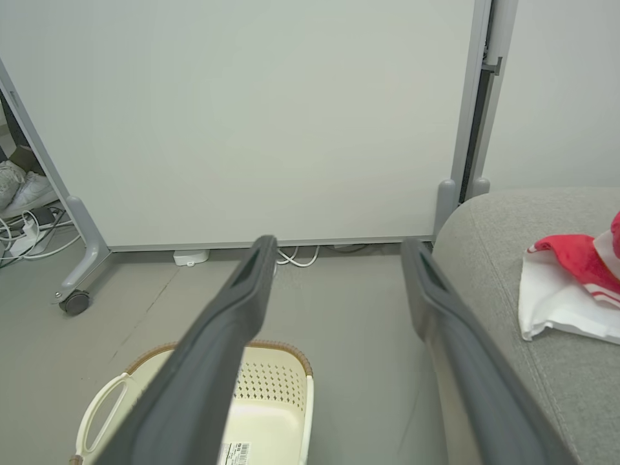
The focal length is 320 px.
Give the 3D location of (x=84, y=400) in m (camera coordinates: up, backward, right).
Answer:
(-0.327, -0.635, -0.437)

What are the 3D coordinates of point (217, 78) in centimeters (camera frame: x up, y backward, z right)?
(31.2, -64.8, -18.7)

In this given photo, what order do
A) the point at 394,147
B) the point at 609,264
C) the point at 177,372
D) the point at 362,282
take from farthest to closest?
the point at 362,282 → the point at 394,147 → the point at 609,264 → the point at 177,372

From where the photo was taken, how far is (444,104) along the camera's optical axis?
0.626 meters

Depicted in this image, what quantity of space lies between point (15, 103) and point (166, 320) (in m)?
0.587

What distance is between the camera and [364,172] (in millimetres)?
731

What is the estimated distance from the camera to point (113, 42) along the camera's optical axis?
0.631 metres

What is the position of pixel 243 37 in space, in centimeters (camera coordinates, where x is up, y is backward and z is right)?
(37.1, -60.1, -12.6)

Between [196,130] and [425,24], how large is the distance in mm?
515

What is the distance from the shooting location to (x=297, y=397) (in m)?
0.540

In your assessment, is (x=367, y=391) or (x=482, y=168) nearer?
(x=367, y=391)

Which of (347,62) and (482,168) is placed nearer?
(347,62)

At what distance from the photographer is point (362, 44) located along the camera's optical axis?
0.583m

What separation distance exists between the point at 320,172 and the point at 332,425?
0.517 metres

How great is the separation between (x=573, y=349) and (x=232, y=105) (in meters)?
0.687

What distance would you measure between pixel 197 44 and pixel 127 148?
30.0 cm

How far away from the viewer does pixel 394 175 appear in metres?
0.727

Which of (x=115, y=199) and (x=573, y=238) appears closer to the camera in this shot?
(x=573, y=238)

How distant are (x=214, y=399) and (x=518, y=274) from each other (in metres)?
0.340

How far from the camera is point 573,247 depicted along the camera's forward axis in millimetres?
268

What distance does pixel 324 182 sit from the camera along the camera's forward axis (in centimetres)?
75.6

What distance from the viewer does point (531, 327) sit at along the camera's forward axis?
0.246 m

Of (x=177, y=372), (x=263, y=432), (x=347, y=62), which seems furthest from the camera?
(x=347, y=62)
